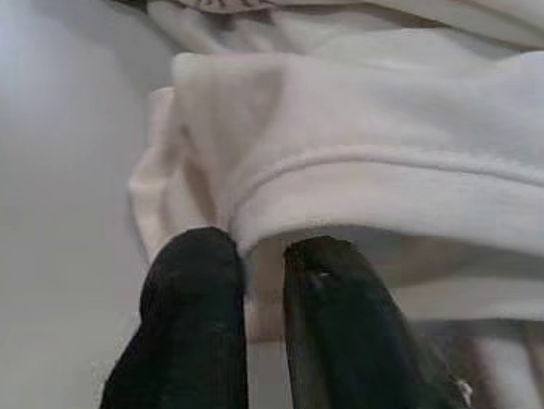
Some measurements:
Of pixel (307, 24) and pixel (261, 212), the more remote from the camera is pixel (307, 24).
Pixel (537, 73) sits 0.107 meters from the camera.
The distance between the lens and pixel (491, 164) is 0.096 meters.
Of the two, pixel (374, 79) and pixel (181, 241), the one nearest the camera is pixel (181, 241).
